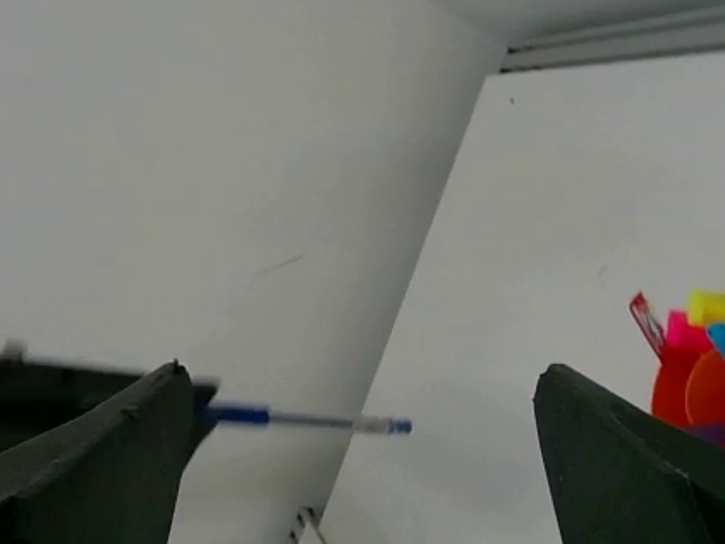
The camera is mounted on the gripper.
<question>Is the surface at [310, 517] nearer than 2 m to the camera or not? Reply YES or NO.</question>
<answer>YES</answer>
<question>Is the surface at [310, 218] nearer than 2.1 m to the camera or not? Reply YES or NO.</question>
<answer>YES</answer>
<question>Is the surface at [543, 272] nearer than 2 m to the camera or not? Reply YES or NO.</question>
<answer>YES</answer>
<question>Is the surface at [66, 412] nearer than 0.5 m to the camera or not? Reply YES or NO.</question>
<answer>YES</answer>
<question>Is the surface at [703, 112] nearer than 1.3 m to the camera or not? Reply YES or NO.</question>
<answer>YES</answer>
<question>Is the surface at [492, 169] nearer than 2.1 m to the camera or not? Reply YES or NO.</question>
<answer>YES</answer>
